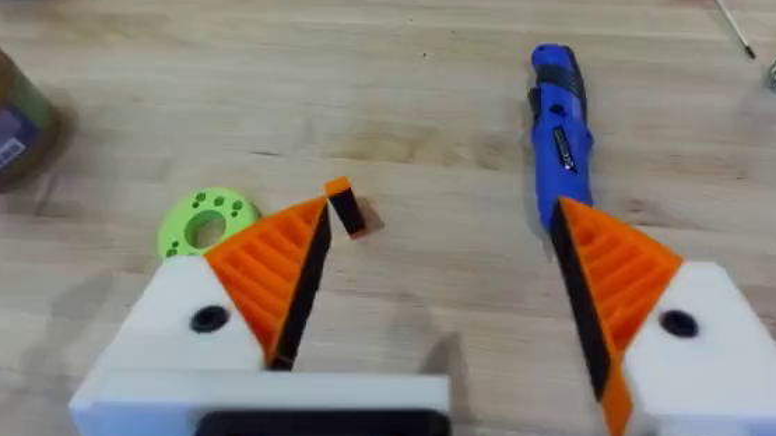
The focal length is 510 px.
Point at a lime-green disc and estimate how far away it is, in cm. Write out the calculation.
Location: (203, 222)
Edge pixels: (157, 247), (242, 196)
Span in pixels = sqrt((242 - 157)**2 + (247 - 196)**2) = 99 px
True span ~ 8.7 cm
Depth = focal length * true span / span in pixels = 510 * 8.7 / 99 = 44.8 cm
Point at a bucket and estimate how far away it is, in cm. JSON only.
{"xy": [4, 115], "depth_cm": 48.2}
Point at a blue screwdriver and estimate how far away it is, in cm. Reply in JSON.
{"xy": [562, 130], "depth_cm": 46.4}
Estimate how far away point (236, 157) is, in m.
0.525
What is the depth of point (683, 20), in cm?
57.0
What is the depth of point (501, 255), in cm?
45.9
